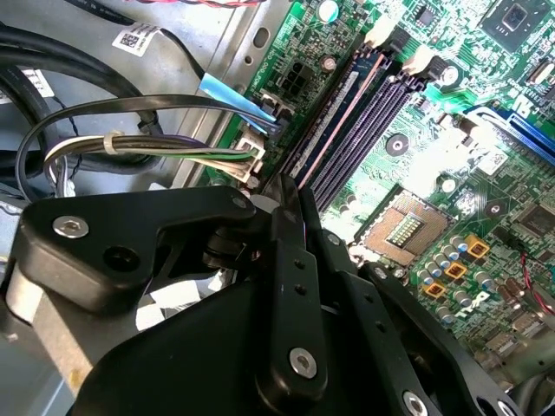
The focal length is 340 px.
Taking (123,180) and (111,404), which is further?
(123,180)

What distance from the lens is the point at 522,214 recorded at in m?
0.20

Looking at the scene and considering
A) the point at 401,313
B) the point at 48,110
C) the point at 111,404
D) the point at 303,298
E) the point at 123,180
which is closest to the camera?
the point at 111,404

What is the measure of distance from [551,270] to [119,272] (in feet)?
0.86

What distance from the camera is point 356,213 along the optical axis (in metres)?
0.20

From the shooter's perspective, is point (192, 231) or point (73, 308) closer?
point (73, 308)

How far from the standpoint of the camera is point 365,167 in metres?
0.18

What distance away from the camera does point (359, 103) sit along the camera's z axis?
162 mm

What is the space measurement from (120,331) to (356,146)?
14.0cm

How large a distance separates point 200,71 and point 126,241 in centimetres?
11.8

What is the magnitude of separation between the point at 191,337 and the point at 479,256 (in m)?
0.20

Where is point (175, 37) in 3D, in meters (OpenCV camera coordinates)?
(-0.047, -0.080, 0.160)

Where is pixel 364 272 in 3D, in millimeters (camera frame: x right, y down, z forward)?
(30, 22, 115)

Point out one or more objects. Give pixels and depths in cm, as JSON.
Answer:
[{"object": "green motherboard", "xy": [451, 191], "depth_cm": 19.1}]

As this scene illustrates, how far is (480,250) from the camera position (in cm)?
20.6

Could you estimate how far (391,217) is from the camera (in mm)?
198

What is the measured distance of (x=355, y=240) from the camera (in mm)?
206

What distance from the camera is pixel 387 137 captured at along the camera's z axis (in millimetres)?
176
